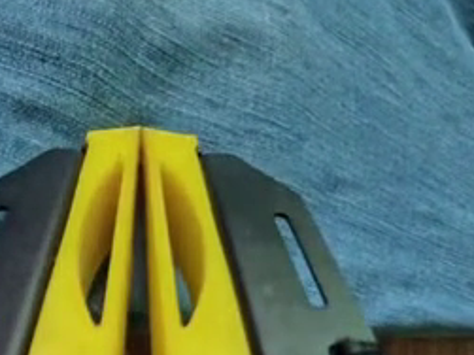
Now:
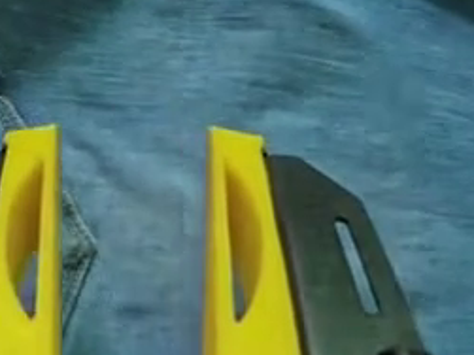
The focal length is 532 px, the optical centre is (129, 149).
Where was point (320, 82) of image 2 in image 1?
out of view
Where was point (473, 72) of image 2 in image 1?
out of view
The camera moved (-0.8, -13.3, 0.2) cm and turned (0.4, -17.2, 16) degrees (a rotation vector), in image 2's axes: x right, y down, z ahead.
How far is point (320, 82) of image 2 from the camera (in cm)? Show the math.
In image 1: out of view, so can't triangulate
Estimated depth ~ 23.4 cm
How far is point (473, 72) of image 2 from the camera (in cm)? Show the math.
In image 1: out of view, so can't triangulate
Estimated depth ~ 25.1 cm
